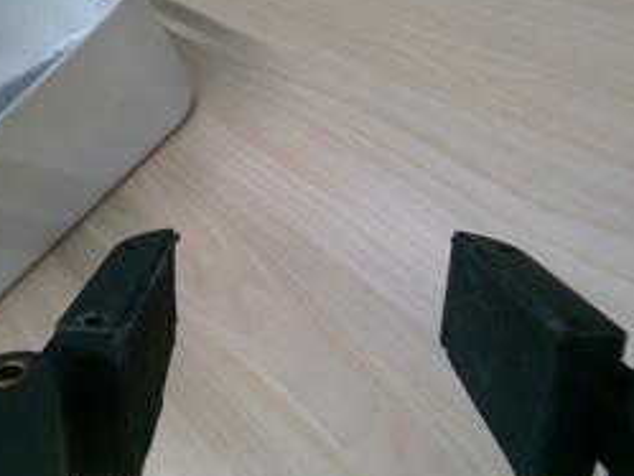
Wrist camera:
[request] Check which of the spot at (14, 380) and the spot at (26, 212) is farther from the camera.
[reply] The spot at (26, 212)
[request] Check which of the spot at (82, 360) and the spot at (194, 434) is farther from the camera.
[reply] The spot at (194, 434)
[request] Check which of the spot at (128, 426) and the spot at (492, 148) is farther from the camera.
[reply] The spot at (492, 148)
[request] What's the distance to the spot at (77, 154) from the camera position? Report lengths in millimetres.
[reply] 298 mm
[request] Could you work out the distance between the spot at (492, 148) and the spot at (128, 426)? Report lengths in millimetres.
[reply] 248 mm
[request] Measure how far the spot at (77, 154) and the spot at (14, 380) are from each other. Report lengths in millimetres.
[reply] 263 mm
